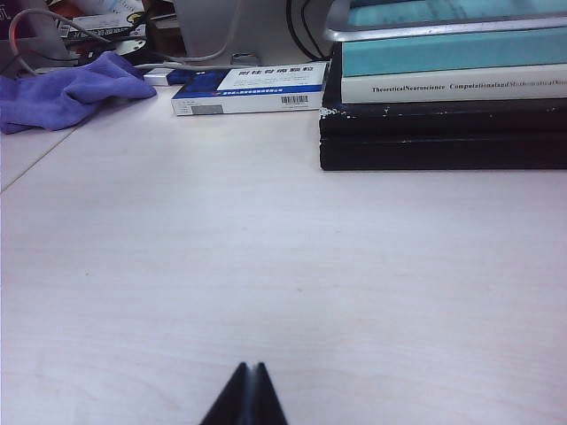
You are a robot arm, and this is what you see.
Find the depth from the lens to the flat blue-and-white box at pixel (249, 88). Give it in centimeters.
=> Approx. 49.0 centimetres.
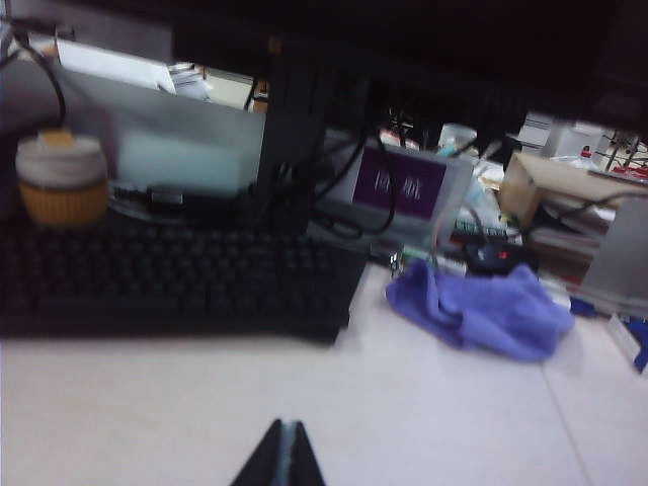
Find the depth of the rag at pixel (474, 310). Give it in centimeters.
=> Approx. 55.3 centimetres.
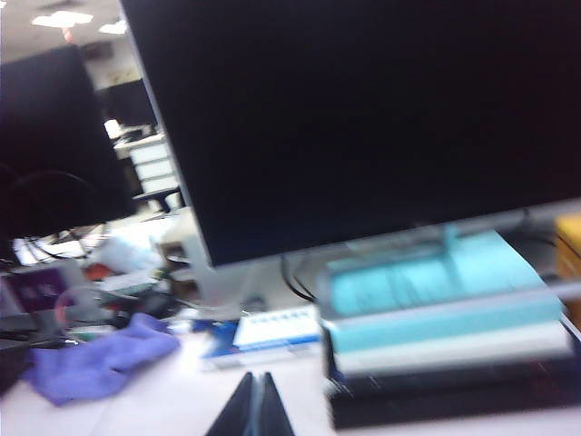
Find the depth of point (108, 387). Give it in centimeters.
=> Approx. 61.7 centimetres.
